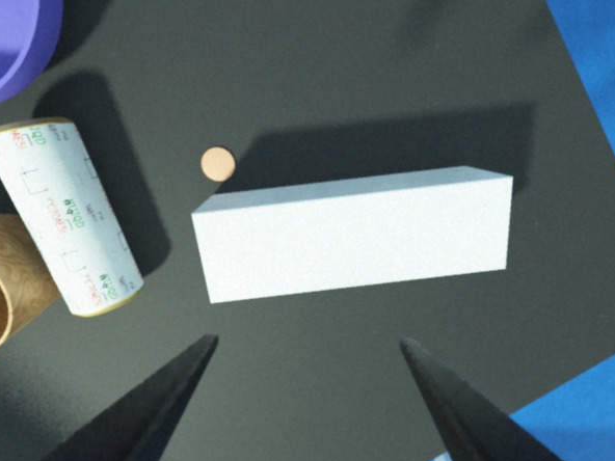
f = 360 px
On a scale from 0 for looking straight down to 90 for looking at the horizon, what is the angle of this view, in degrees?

16

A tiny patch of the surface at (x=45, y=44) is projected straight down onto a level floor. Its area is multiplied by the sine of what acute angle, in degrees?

7

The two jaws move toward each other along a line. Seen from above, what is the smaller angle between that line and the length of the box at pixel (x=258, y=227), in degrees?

7

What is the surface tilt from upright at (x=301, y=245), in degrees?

90

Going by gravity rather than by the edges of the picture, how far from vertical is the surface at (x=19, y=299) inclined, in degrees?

1

